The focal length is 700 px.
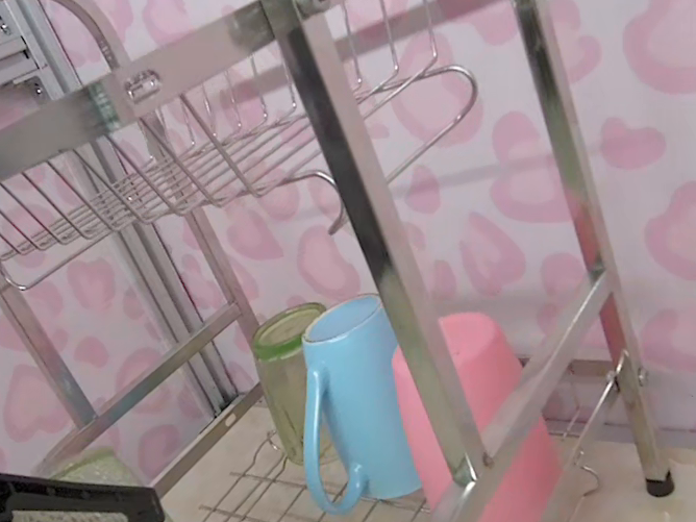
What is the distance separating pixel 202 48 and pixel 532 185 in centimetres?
32.5

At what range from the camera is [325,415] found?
427mm

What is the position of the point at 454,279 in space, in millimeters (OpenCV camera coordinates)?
(84, 17, 557)

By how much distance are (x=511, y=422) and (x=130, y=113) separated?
0.194 metres

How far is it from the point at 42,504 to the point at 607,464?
0.363 m

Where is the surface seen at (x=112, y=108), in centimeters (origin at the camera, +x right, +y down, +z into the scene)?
(-6.0, -3.5, 18.0)

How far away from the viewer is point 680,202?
0.426 metres

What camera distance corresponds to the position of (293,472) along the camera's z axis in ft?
1.994

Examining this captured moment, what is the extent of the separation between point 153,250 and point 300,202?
0.230 m

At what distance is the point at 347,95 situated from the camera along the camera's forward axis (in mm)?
226

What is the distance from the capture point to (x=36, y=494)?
0.826 feet

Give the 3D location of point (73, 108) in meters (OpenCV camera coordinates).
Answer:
(-0.071, -0.036, 0.184)

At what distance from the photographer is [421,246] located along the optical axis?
0.563 m

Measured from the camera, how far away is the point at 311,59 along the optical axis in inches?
8.57

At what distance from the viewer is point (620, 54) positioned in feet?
1.358

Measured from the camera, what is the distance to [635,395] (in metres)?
0.400

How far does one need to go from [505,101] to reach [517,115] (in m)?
0.011

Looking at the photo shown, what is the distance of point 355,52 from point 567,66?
0.504 feet
